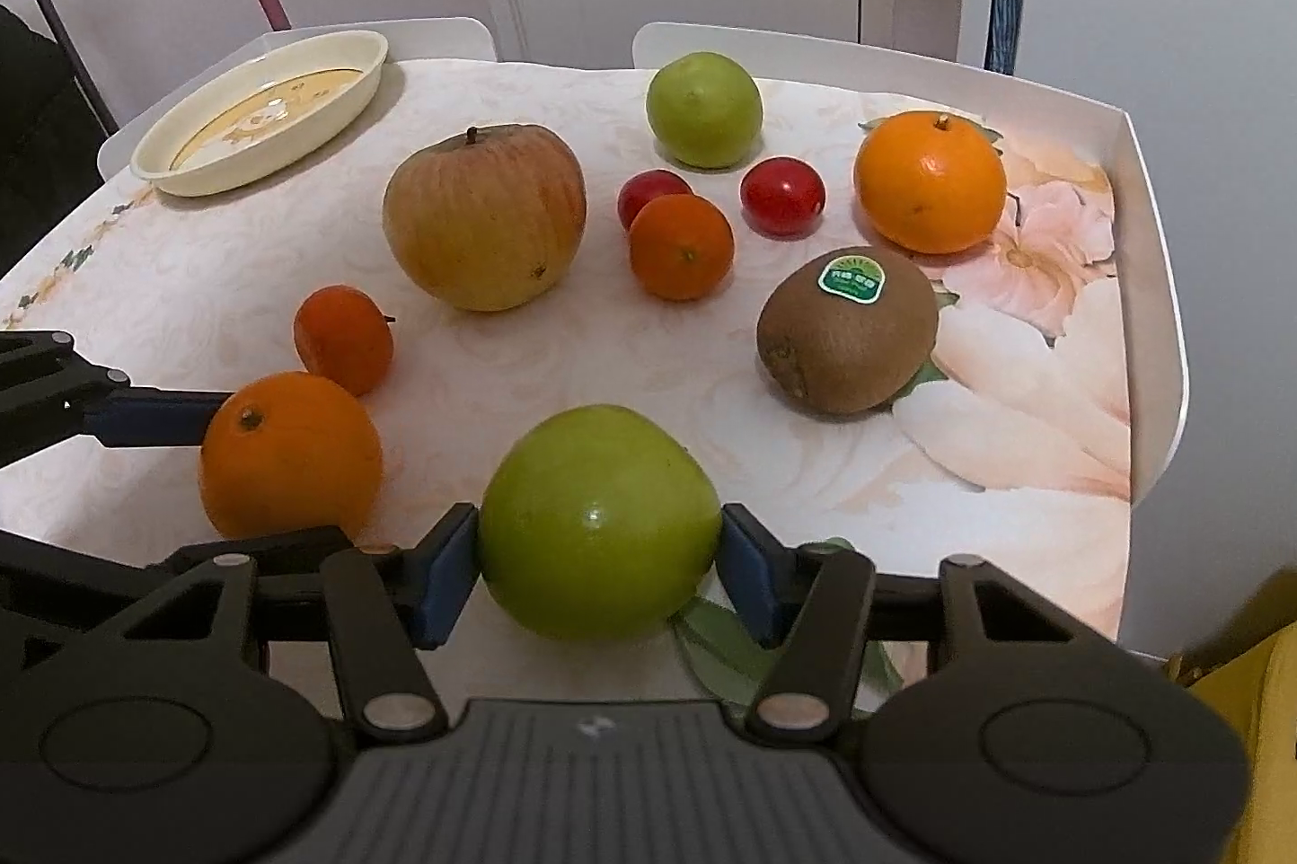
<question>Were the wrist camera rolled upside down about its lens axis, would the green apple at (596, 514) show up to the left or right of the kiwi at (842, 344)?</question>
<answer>Right.</answer>
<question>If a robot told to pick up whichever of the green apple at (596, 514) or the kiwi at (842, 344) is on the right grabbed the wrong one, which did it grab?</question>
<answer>The green apple.</answer>
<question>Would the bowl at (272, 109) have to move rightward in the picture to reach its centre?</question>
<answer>Yes.</answer>
